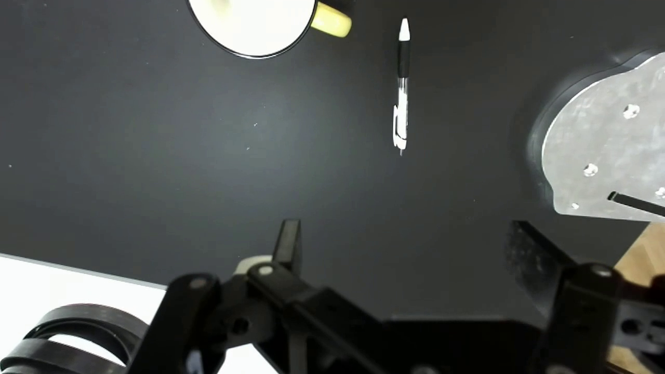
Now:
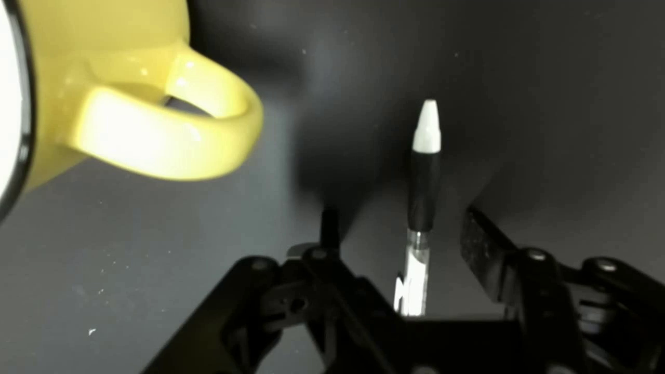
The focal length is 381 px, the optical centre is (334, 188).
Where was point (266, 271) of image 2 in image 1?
on the gripper
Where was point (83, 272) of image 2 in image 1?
[248, 114]
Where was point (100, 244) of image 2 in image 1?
[258, 98]
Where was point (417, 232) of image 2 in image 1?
[402, 78]
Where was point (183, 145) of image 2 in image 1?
[337, 23]
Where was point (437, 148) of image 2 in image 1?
[409, 39]
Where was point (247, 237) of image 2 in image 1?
[326, 89]
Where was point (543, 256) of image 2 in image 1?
on the gripper
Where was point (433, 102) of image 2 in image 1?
[406, 19]
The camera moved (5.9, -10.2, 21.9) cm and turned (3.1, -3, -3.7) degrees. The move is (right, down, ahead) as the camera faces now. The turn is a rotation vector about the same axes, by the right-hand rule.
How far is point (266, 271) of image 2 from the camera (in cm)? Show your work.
Same point in image 1: it moves with the camera, so can't triangulate
Depth by eye ≈ 11.3 cm
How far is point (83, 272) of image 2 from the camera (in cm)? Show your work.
Same point in image 1: (248, 114)
Lens distortion: small
With the camera's turn undone = (248, 114) rotated by (-3.1, 3, 3.7) degrees = (274, 131)
Shift in x = 274 − 83 = 191 px
Pixels from centre = 274 − 334 = -60 px
Depth = (focal length × move right − pixels from centre × move ahead) / shift = (381 × 5.9 − (-60) × 21.9) / 191 = (2247.9 − (-1314)) / 191 = 3561.9 / 191 = 18.6 cm
